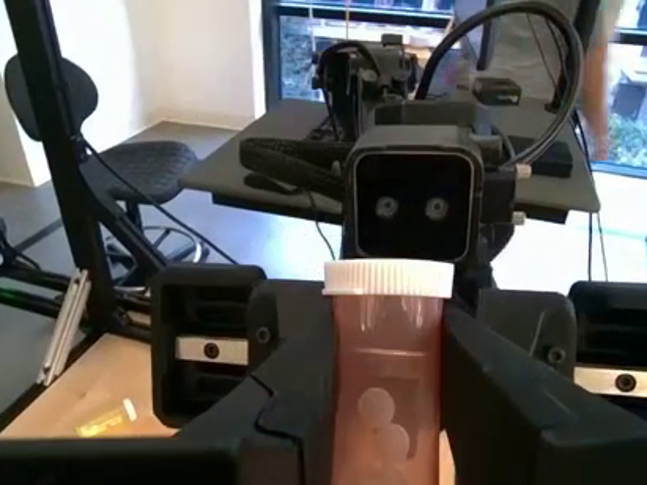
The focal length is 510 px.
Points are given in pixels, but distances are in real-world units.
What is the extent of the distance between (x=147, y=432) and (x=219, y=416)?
60.6 centimetres

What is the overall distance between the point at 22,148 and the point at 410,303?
10.853ft

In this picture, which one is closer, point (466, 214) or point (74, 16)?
point (466, 214)

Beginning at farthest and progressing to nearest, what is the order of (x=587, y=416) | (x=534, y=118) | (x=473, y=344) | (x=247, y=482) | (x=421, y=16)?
(x=421, y=16) > (x=534, y=118) > (x=473, y=344) > (x=587, y=416) > (x=247, y=482)

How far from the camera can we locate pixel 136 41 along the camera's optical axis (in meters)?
3.557

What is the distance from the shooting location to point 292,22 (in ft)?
11.280

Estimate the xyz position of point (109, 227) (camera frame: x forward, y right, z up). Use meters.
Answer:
(0.630, -0.260, 0.018)

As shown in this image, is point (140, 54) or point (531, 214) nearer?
point (531, 214)

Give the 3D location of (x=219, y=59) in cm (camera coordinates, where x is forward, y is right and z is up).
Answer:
(350.8, -70.3, 125.0)

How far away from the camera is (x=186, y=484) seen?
0.036 meters

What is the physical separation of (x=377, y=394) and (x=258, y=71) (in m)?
3.647

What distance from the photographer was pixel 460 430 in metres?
0.084

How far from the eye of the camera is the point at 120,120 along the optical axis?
3.497 m

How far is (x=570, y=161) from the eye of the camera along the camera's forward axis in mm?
898

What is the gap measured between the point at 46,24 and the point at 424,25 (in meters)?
3.078

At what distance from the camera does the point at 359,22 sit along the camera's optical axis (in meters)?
3.324

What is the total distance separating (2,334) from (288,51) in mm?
2498

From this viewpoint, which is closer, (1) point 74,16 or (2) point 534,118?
(2) point 534,118

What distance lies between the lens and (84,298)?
0.698 metres

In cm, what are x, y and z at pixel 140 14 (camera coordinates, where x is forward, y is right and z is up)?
(348.0, -122.9, 153.6)

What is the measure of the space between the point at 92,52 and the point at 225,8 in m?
0.875

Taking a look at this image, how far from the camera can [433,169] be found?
196 mm

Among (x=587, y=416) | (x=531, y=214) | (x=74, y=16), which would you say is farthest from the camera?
(x=74, y=16)
